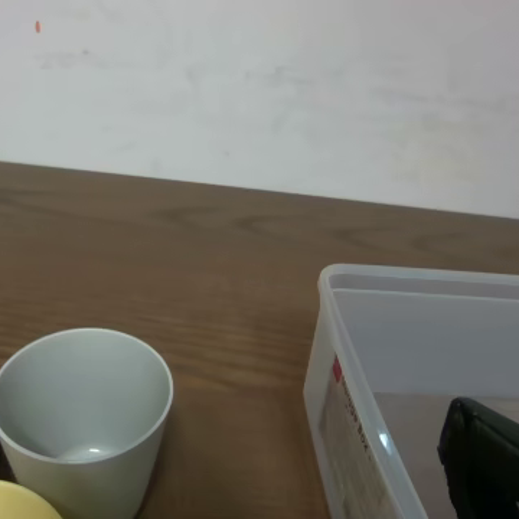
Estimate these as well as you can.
Does the white cup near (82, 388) fall inside the right half of the frame?
Answer:
no
If air were blown at the white cup from the photo's middle outward, which way would the white cup be pushed, right or left?
Answer:
left
